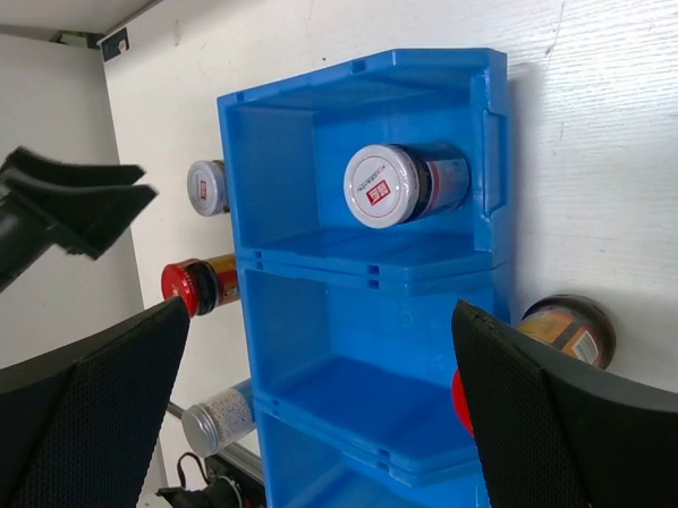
Query: Is the point at (x=490, y=293) out past 60cm from the camera? Reply YES or NO.
Result: NO.
Query: Check: the point at (x=540, y=124) nearer than 20cm to camera? Reply YES or NO.
Result: NO.
Query: So how far is the point at (x=661, y=59) from the point at (x=502, y=303)?
Result: 18.9cm or so.
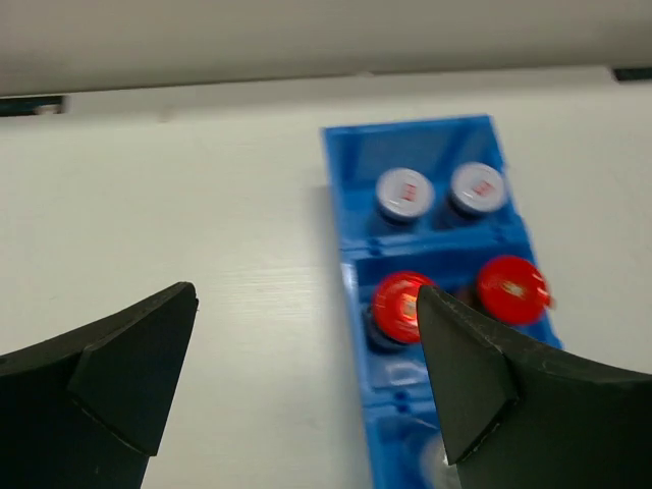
Query: Is the point at (x=324, y=463) out past 100cm from the camera? Reply YES or NO.
Result: NO.
Query: Check: the point at (x=245, y=360) nearer than 100cm to camera? Reply YES or NO.
Result: YES.
Query: So how far is the point at (x=545, y=431) from the point at (x=245, y=360)?
Result: 44.9cm or so.
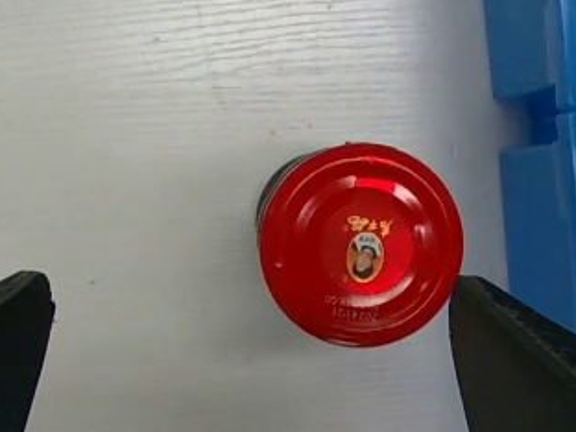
Query: Is the point at (x=307, y=410) out past 50cm from the camera? Reply YES or NO.
Result: NO.
Query: Check: the point at (x=414, y=263) nearer than 42cm to camera? Reply YES or NO.
Result: YES.
Query: So how far is the point at (x=204, y=377) from the point at (x=209, y=364)?
Result: 0.7cm or so.
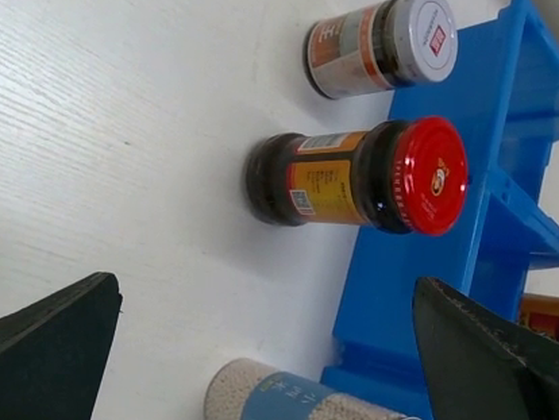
Query: Is the point at (x=297, y=114) out past 30cm from the camera? Reply YES or NO.
Result: YES.
Query: Check: the point at (x=471, y=168) nearer than 23cm to camera? Reply YES or NO.
Result: NO.
Query: So how far is the point at (x=142, y=365) from the point at (x=96, y=328)?
Result: 20.1cm or so.
